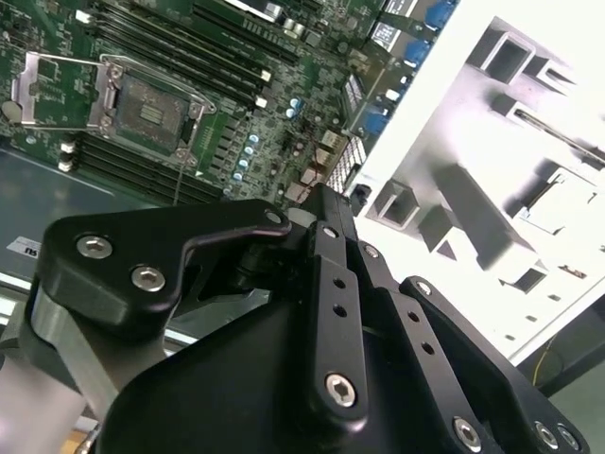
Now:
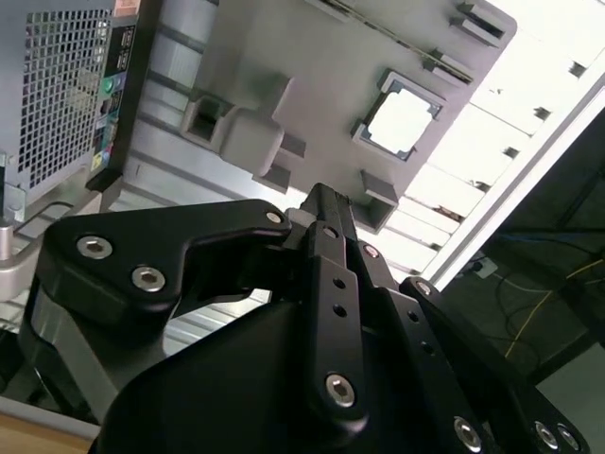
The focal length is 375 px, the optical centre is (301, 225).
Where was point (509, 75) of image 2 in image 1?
out of view
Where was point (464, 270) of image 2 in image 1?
hidden
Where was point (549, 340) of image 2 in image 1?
[573, 348]
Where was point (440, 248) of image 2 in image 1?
[558, 298]
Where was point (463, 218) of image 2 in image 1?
[585, 276]
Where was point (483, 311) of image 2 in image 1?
hidden
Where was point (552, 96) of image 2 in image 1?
out of view
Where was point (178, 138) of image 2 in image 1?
hidden
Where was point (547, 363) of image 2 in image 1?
[570, 369]
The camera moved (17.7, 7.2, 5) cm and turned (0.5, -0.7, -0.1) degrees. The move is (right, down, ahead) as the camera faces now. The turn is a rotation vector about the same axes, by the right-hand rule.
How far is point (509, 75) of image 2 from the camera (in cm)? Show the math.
In image 1: out of view, so can't triangulate
Estimated depth ≈ 31.2 cm
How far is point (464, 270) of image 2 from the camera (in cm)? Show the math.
In image 1: hidden, so can't triangulate
Estimated depth ≈ 140.1 cm
